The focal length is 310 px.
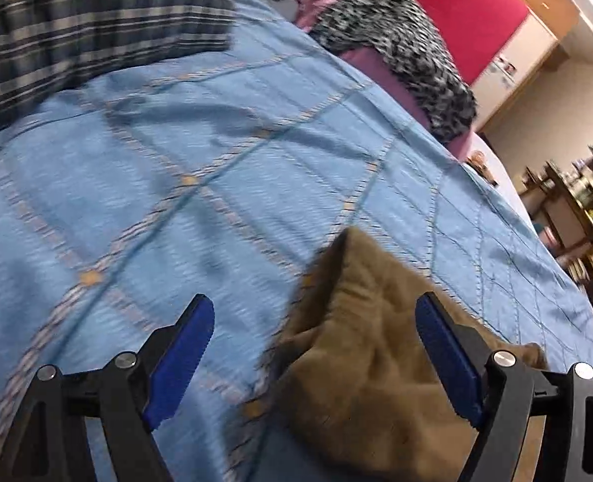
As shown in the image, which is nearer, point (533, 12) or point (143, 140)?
point (143, 140)

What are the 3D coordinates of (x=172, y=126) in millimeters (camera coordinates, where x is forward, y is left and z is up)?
(267, 123, 108)

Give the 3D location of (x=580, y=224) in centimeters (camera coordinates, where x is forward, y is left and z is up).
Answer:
(219.3, -296.7, 9.2)

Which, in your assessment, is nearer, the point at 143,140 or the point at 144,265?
the point at 144,265

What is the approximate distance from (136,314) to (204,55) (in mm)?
372

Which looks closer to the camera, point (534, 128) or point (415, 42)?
point (415, 42)

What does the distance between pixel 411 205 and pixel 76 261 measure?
17.13 inches

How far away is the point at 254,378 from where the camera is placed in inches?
7.01

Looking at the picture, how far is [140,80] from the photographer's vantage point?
266 mm

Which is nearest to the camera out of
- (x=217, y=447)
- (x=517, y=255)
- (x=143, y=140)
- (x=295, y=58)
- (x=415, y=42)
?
(x=217, y=447)

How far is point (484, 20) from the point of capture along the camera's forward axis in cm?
224.3

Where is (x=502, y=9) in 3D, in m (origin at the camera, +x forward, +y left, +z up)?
(2.048, -2.219, 2.480)

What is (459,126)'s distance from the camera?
0.961 metres

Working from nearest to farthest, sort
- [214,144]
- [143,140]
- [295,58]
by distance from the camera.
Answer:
[143,140] → [214,144] → [295,58]

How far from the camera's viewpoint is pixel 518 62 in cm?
261.0

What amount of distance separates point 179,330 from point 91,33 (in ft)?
0.900

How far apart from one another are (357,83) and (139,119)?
483mm

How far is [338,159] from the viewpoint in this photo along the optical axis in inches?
15.60

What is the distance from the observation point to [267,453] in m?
0.145

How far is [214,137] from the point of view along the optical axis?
0.293 m

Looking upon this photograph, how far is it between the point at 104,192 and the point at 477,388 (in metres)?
0.236

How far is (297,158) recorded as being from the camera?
13.66 inches

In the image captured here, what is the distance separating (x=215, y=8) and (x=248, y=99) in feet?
0.473
